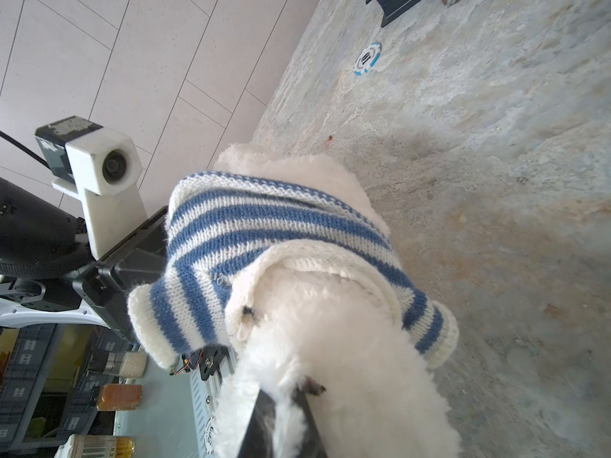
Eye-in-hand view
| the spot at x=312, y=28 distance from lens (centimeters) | 54.7 |
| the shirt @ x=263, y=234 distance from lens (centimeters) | 11.4 |
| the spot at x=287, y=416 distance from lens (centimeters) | 6.7 |
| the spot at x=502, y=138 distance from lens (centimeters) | 21.7 |
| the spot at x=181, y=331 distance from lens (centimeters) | 10.5 |
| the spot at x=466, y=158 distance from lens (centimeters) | 23.1 |
